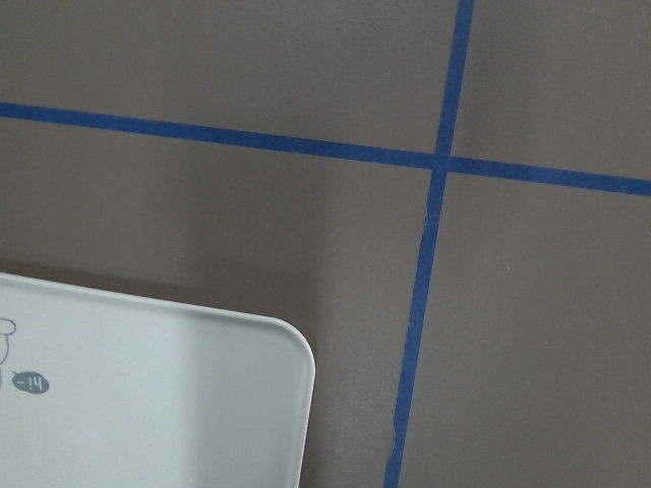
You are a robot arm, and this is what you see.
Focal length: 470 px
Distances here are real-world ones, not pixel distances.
Point <336, 235> from point <83, 48>, distance? Tell me briefly. Just about 8.3 in.
Point <409, 79> from point <328, 145>, distance? Tell me briefly. Just about 2.6 in.
Point <290, 241> from point <143, 76>, distance? Tell me briefly. Just about 5.8 in.
Tell me how far into the scene point <328, 145> sits, measured from the camera. Tell me briefly. It's about 12.2 in away.
How far off is point <254, 309> from whoever took this picture? Tell me briefly. I'd say 12.7 in.
how far away is point <336, 235> from the camera in this shot
Tell me briefly. I'd estimate 12.4 in.
